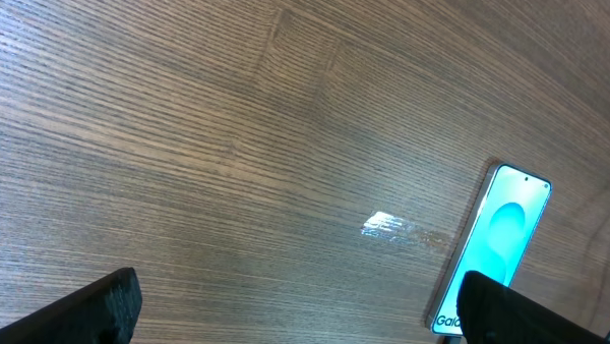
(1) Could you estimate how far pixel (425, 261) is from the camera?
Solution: 25.0cm.
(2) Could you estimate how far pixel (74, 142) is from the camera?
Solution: 15.2cm.
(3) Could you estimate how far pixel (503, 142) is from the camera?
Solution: 25.3cm.
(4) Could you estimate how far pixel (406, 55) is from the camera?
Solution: 20.5cm.
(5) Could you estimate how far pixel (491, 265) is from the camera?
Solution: 27.0cm.
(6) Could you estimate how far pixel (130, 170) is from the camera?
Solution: 16.3cm.
